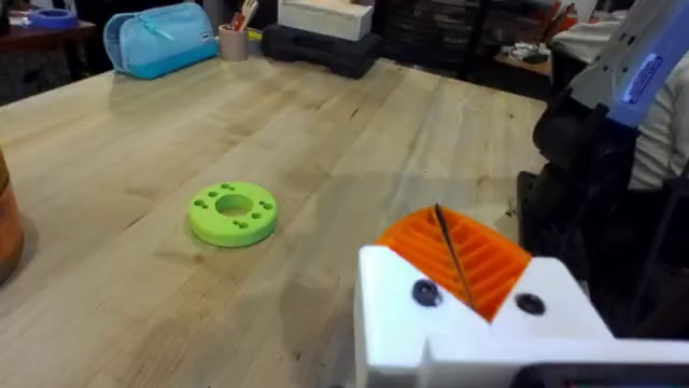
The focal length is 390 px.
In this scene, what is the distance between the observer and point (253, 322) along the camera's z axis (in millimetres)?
313

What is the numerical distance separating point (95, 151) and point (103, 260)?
0.198 m

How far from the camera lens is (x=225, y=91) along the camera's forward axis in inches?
26.83

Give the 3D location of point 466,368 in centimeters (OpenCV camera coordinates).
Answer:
(2.8, 3.8, 8.7)

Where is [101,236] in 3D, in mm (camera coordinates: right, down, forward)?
(-224, 36, 366)

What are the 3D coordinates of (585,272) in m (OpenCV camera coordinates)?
(0.252, 0.076, 0.404)

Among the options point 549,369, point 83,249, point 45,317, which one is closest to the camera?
point 549,369

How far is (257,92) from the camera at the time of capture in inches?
27.42

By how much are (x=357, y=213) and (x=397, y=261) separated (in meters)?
0.321

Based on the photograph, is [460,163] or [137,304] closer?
[137,304]

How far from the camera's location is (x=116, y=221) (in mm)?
386

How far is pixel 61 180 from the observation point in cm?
42.6

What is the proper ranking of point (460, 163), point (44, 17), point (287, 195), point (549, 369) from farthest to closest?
point (44, 17)
point (460, 163)
point (287, 195)
point (549, 369)

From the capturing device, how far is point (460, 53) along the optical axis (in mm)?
1665

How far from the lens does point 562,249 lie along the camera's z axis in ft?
1.343

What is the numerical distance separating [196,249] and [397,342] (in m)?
0.308

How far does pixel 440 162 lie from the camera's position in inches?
22.77

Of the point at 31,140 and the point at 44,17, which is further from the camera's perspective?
the point at 44,17

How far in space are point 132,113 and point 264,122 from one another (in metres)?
0.187

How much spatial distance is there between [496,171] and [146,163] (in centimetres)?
47.7

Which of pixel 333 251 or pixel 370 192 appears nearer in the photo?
pixel 333 251

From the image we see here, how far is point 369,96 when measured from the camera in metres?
0.752

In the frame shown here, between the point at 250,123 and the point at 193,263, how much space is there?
0.296 metres
